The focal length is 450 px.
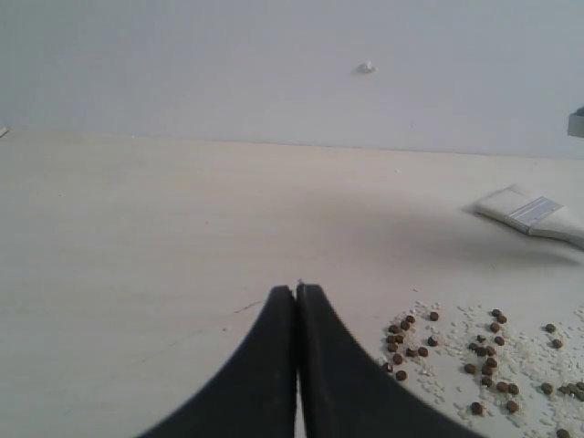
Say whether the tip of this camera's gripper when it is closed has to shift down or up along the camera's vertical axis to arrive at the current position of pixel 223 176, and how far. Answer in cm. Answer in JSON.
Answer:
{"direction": "up", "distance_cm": 6.1}

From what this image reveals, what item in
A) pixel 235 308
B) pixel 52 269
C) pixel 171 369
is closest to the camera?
pixel 171 369

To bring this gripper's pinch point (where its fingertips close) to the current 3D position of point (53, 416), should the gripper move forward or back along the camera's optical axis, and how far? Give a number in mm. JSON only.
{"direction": "forward", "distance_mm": 178}

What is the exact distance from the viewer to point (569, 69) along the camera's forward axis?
64.3 cm

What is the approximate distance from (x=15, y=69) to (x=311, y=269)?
1.616 feet

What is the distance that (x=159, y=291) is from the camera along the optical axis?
40.3 centimetres

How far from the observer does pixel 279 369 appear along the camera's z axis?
78 millimetres

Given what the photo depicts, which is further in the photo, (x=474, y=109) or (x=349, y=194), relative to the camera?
(x=474, y=109)

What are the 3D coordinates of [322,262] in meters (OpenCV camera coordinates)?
(0.033, 0.064, 0.454)

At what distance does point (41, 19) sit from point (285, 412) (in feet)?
2.145

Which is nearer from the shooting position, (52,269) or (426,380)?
(426,380)

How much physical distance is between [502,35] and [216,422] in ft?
2.203

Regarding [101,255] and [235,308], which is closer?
[235,308]

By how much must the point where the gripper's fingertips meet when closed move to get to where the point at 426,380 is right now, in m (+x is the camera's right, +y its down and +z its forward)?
(0.101, 0.105, 0.222)

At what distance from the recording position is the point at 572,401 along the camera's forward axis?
33.2 cm

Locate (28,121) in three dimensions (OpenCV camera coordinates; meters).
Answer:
(-0.380, -0.112, 0.659)

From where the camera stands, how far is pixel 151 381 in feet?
1.064

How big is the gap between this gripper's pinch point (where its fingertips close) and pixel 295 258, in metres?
0.339

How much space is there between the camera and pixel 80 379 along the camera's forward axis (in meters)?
0.323

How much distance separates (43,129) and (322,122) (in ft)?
1.351

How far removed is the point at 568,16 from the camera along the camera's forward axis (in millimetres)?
599

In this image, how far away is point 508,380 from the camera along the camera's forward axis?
13.60 inches

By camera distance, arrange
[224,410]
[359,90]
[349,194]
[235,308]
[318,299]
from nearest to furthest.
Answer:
[224,410] < [318,299] < [235,308] < [349,194] < [359,90]

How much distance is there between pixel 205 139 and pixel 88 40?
0.658 ft

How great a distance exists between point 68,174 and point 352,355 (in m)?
0.574

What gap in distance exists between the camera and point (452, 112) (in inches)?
26.59

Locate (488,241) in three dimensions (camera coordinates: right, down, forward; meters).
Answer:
(0.223, 0.048, 0.508)
